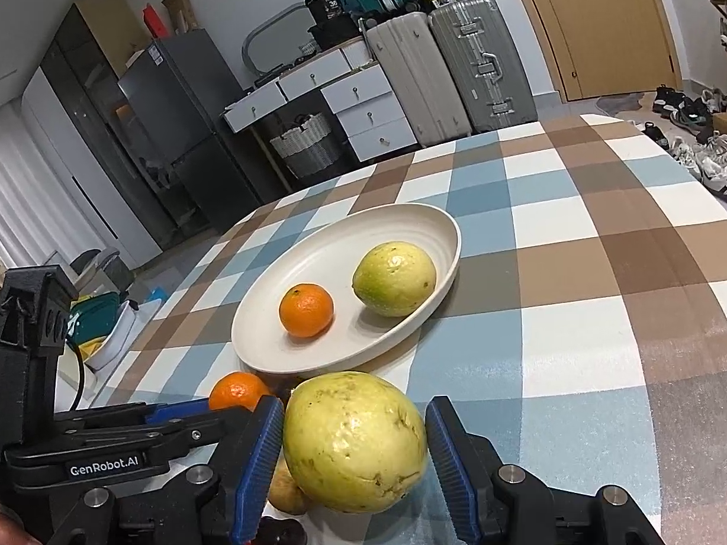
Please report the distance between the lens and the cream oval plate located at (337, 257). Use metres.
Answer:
0.346m
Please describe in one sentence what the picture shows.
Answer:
The picture shows a gripper at a table with a checked cloth, where a pale plate carries an orange fruit and a yellow-green fruit, with furniture, suitcases and shoes in the room behind.
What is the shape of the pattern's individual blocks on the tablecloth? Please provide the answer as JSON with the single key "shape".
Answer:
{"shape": "rectangular"}
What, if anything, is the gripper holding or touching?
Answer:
A round, yellow-green fruit.
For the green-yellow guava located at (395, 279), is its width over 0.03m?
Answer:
yes
